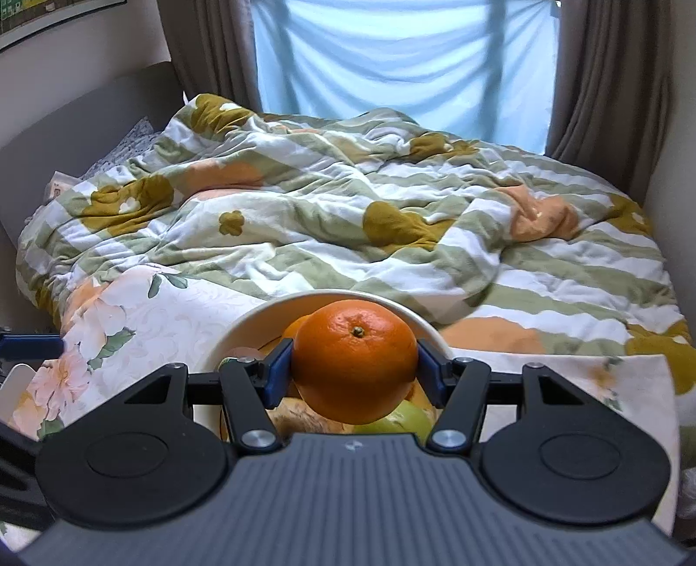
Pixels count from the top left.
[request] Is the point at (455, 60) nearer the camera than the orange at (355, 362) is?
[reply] No.
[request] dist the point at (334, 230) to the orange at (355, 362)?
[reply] 556 mm.
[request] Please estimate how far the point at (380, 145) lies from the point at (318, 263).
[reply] 499 mm.
